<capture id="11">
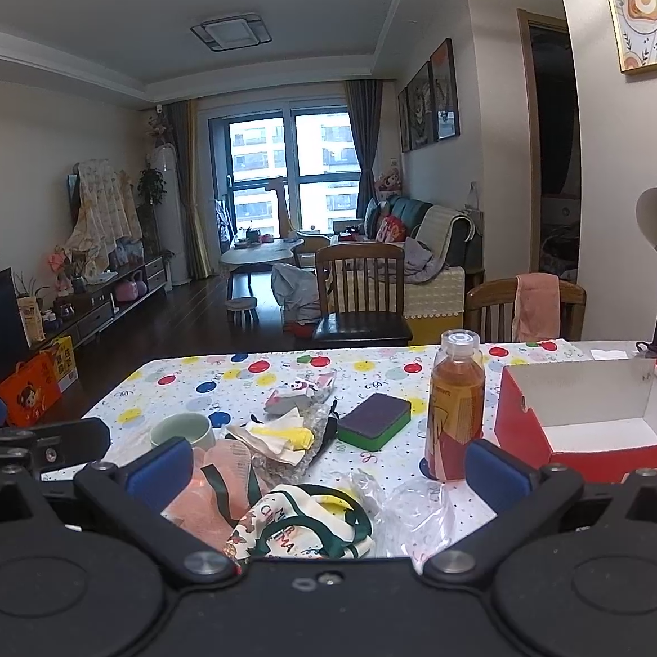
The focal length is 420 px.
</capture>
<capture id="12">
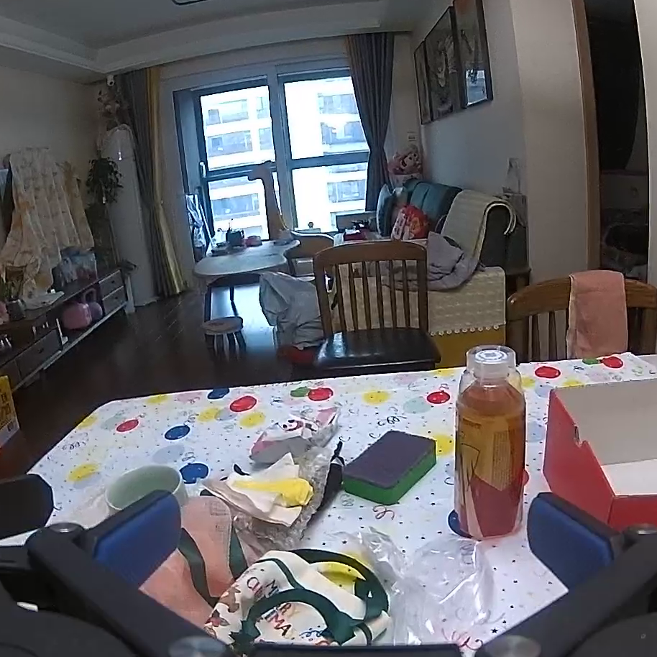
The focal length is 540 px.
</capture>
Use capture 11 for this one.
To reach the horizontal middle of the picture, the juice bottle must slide left.
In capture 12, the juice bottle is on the right.
